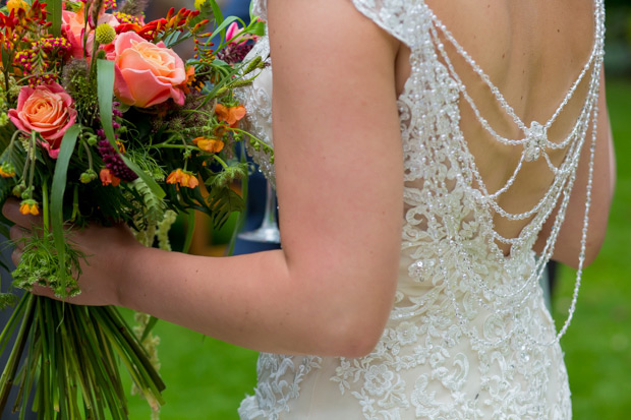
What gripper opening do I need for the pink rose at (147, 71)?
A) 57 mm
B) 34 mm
A
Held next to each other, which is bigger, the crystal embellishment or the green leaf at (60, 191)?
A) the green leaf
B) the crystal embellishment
A
